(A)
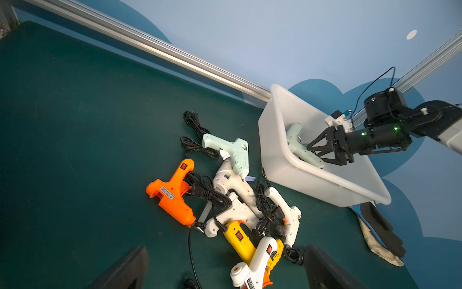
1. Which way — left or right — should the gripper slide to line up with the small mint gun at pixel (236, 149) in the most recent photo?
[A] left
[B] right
[B]
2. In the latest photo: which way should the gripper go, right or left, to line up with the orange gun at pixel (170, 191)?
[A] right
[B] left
[B]
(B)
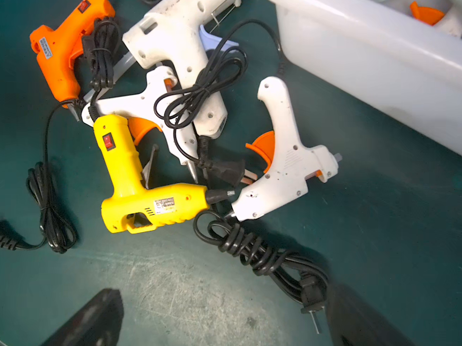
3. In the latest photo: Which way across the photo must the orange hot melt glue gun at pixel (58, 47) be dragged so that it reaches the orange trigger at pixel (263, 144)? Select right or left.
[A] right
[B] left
[A]
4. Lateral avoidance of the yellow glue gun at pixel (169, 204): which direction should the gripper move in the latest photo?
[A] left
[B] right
[B]
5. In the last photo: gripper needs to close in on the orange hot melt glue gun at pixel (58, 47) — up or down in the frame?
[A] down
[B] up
[B]
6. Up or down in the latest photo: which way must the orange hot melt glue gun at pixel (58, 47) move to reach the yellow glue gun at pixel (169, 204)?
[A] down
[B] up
[A]
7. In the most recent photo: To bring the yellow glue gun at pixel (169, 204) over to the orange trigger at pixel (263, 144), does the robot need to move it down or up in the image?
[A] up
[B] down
[A]
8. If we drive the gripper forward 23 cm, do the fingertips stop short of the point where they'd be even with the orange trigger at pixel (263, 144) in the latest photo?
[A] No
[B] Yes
[A]
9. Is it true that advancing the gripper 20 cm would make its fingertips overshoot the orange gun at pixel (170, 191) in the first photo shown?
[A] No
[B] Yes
[B]
